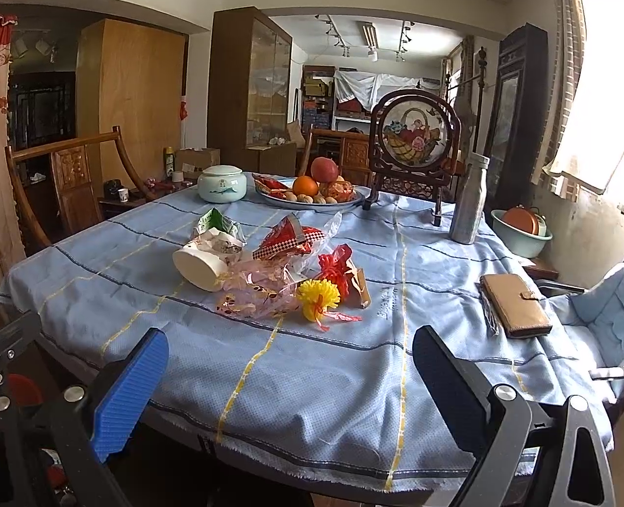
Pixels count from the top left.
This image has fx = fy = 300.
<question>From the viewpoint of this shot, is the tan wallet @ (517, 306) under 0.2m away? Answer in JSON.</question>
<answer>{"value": false}</answer>
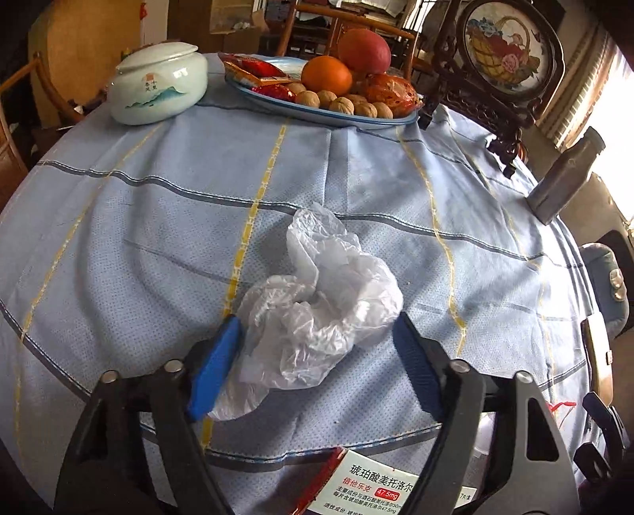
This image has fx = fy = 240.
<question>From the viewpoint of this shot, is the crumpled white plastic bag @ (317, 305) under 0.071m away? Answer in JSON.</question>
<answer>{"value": false}</answer>
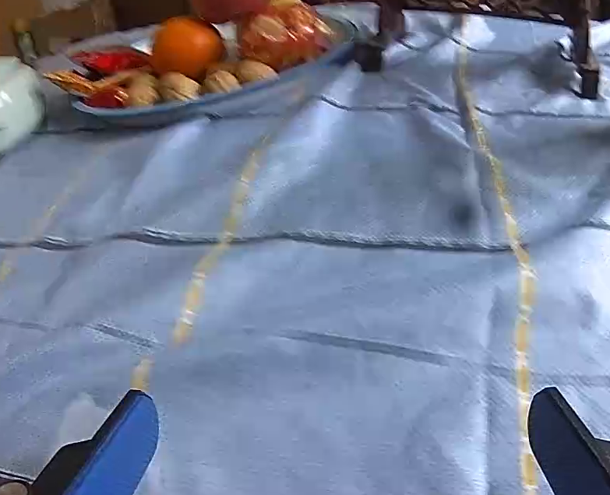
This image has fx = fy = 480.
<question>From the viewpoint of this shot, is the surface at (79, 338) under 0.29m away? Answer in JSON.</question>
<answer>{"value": true}</answer>
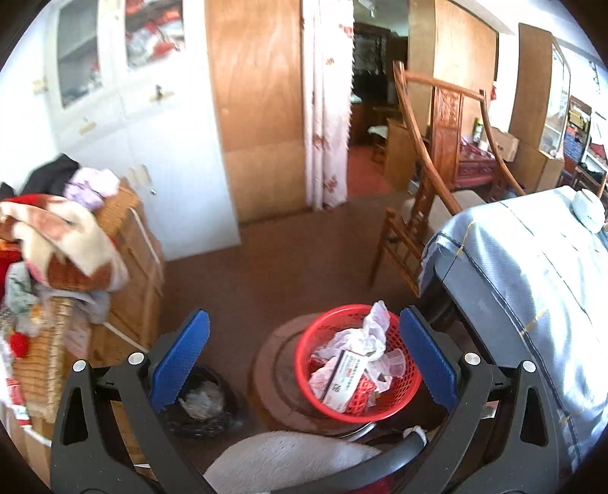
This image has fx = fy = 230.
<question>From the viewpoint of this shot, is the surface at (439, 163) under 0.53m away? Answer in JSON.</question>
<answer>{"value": false}</answer>
